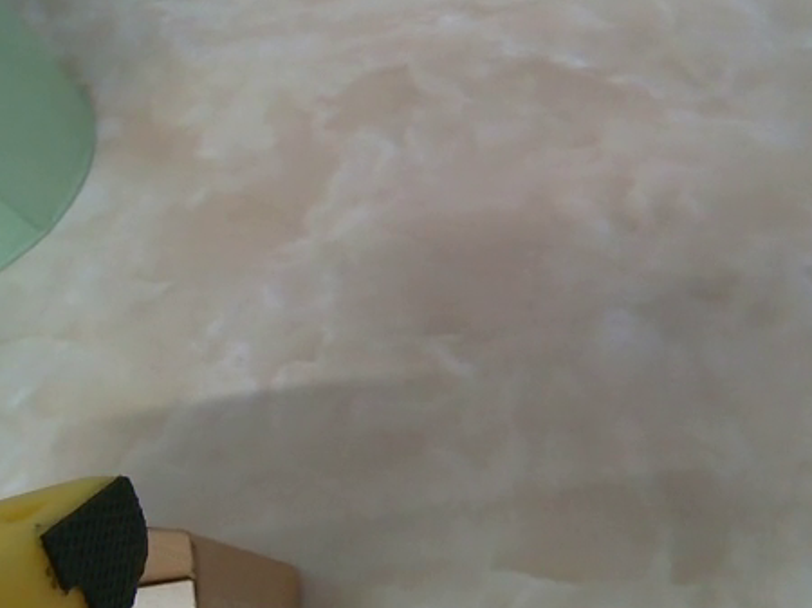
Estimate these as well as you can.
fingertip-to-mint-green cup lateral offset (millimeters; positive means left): 146
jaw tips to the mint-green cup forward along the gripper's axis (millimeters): 138
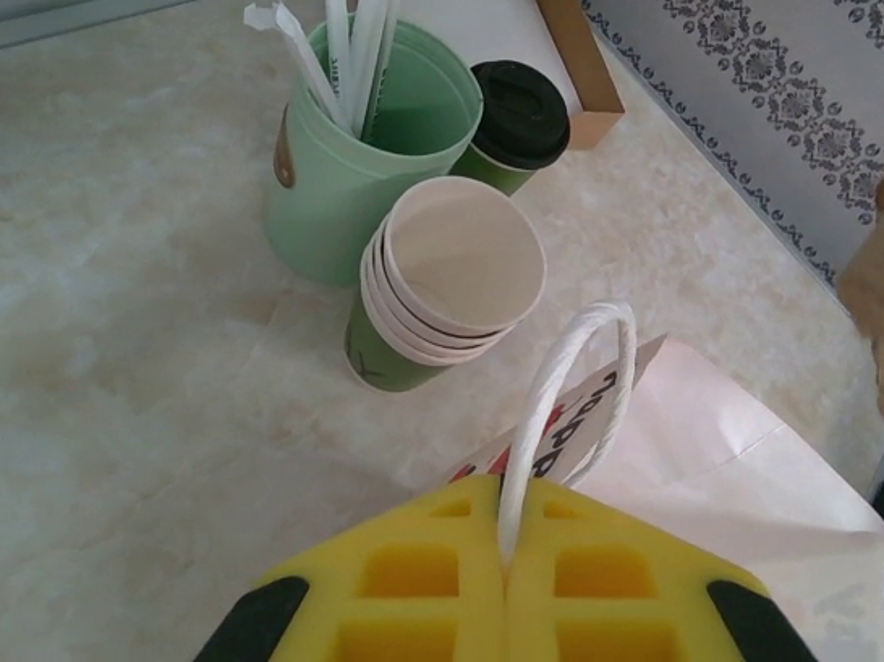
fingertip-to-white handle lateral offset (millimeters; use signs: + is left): -2
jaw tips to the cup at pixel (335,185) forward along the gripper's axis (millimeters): 274
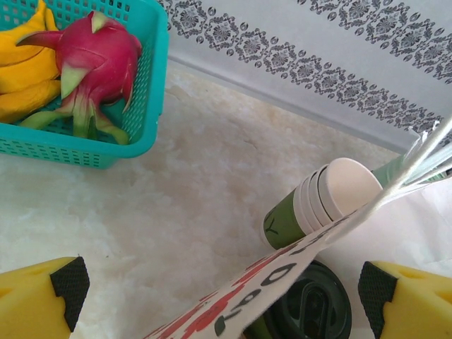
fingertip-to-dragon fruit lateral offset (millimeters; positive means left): 145
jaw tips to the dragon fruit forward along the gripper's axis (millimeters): 273
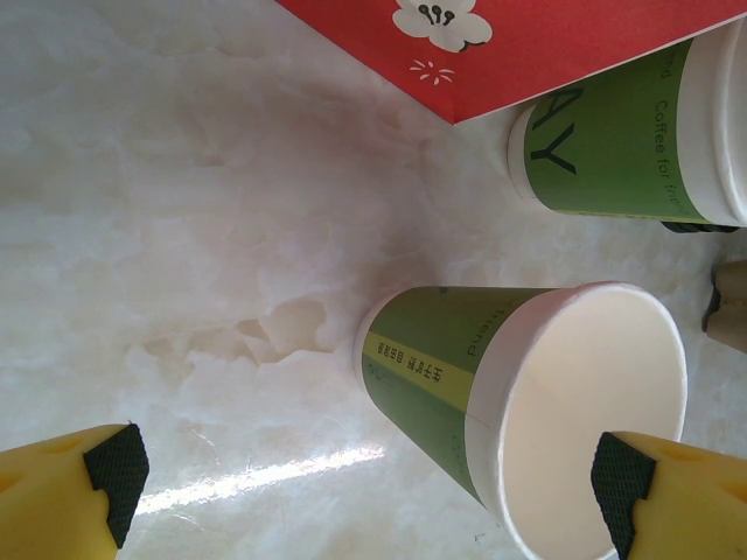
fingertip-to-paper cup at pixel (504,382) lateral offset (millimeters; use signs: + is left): -35
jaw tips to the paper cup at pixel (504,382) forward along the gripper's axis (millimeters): 27
